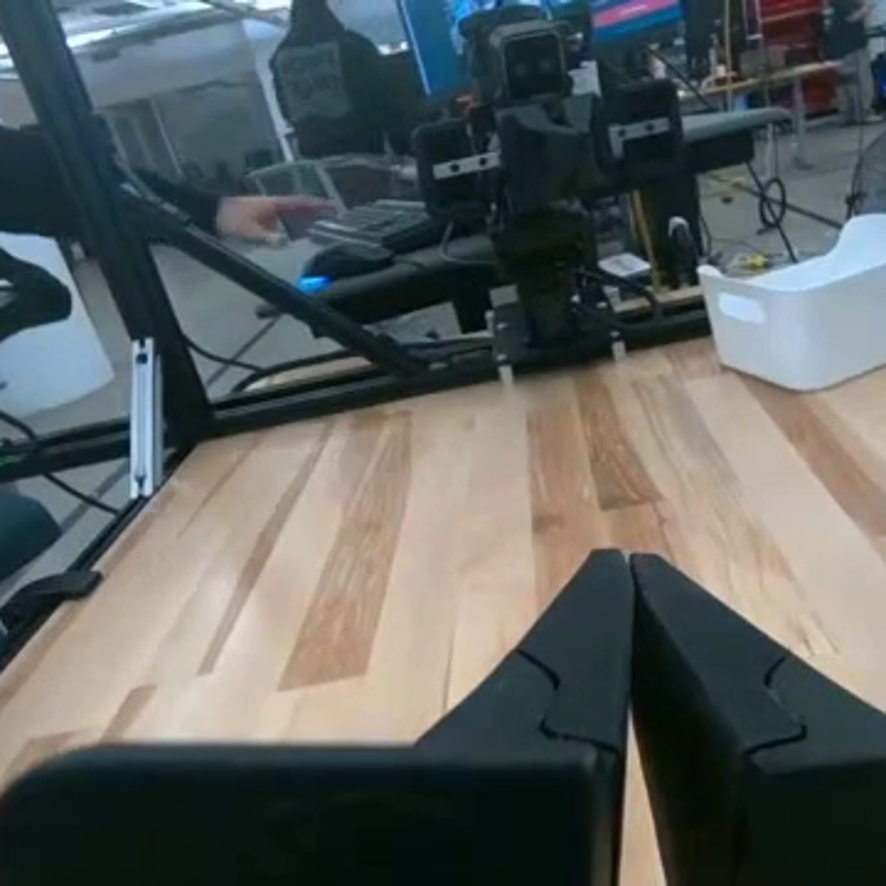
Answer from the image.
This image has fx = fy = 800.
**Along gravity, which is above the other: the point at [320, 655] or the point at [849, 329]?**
The point at [849, 329]

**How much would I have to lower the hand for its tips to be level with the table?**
0.188 meters

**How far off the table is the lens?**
0.253 meters

